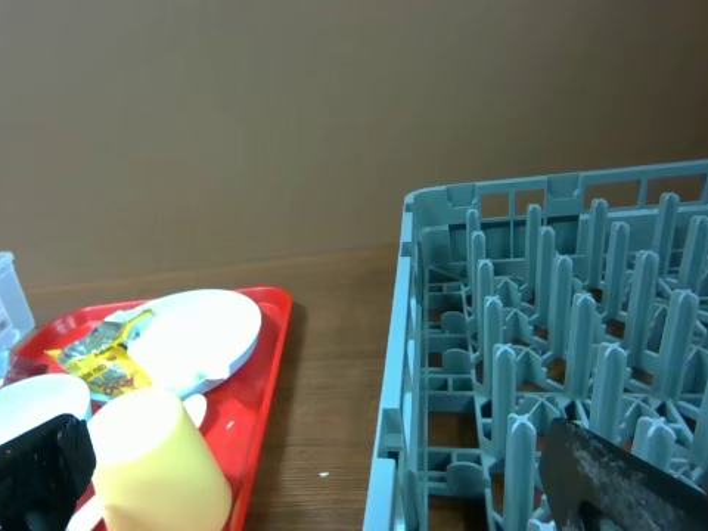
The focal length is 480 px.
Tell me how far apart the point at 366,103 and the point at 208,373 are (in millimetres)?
347

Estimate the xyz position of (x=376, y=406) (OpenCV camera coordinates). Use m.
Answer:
(0.017, 0.107, 0.368)

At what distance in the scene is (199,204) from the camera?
1.994 feet

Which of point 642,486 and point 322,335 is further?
point 322,335

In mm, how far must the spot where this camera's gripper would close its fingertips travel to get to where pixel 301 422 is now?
283

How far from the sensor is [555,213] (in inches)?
18.74

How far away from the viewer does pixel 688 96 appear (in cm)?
54.0

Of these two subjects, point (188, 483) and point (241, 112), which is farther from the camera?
point (241, 112)

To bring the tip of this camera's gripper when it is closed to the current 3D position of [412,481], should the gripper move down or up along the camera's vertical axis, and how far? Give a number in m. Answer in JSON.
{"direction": "down", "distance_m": 0.066}

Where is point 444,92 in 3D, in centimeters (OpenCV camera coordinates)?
(10.0, -19.4, 54.3)

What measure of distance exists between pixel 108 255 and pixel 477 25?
547mm

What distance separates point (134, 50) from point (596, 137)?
536 mm

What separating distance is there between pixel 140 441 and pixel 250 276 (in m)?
0.367

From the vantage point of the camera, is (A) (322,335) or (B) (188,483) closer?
(B) (188,483)

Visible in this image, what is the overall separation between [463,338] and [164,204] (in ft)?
1.383

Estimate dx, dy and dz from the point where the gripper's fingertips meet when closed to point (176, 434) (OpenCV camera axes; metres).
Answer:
(-0.090, 0.059, 0.162)

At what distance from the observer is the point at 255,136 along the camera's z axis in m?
0.569

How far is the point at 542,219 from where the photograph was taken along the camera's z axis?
47.3 centimetres

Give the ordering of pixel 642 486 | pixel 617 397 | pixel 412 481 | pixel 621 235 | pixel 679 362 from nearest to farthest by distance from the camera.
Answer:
pixel 642 486, pixel 412 481, pixel 617 397, pixel 679 362, pixel 621 235

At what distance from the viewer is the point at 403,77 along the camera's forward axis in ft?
1.762

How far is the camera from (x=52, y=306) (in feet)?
1.999

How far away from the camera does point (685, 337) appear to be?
293 mm

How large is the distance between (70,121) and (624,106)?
0.650m

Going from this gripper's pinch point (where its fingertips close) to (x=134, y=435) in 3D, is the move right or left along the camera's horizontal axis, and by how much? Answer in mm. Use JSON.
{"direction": "left", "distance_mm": 111}

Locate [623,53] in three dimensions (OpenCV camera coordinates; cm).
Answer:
(28.1, -22.2, 52.4)

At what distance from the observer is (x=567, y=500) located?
3.50 inches

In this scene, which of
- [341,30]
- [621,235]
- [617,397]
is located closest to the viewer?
[617,397]
